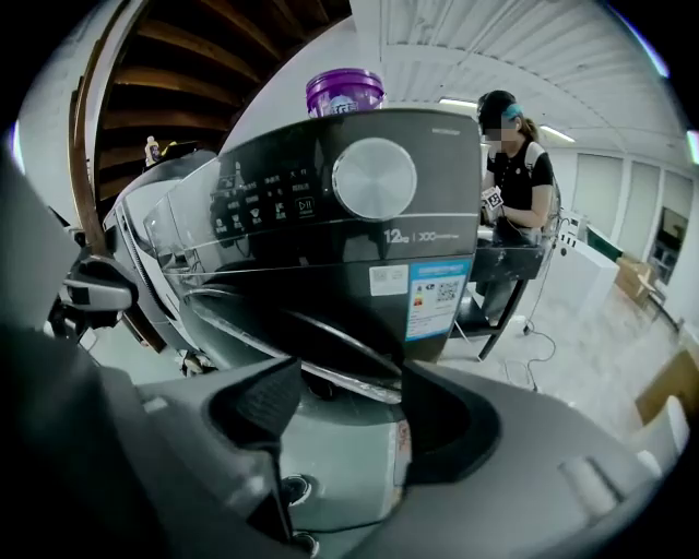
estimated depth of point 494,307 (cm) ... 81.0
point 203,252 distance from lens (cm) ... 17.5
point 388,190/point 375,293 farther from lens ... point 375,293
